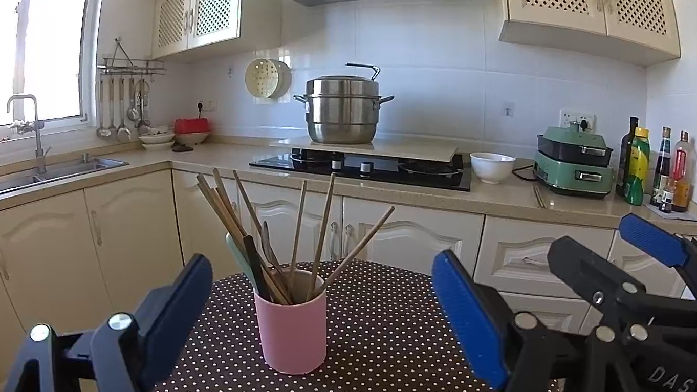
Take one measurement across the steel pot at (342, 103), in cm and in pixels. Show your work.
Physical size ≈ 28.2 cm
Opposite edges: (307, 126), (378, 94)
Size in pixels = √((378 - 307)² + (126 - 94)²) = 78 px
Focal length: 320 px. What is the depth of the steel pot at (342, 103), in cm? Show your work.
Distance from the camera = focal length × physical size / size in pixels = 320 × 28.2 / 78 = 115.7 cm
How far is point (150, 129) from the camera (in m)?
1.604
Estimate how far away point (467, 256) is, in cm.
75.5
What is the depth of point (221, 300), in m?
0.462
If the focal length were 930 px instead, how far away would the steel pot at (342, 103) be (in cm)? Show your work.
Distance from the camera = focal length × physical size / size in pixels = 930 × 28.2 / 78 = 336.2 cm
